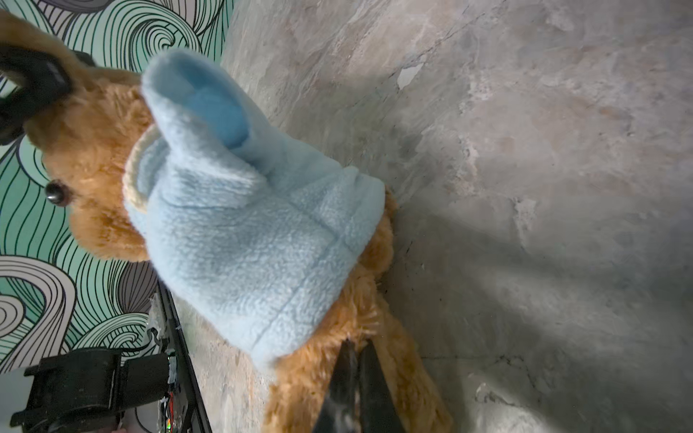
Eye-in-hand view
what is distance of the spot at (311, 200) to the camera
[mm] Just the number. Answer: 89
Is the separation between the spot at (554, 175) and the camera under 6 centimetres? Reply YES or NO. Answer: NO
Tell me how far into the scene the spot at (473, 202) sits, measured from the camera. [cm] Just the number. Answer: 13.1
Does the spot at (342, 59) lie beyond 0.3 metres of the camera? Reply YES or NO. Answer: NO
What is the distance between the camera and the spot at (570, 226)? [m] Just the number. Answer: 0.103
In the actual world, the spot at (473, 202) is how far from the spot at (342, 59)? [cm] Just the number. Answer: 18.3
